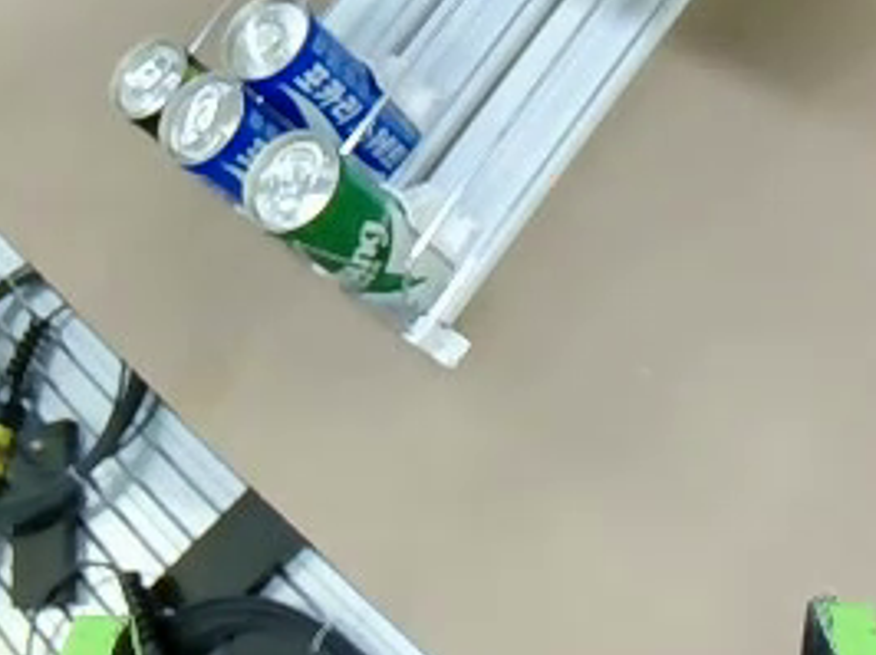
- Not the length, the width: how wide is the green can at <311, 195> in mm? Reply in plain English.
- roughly 49 millimeters
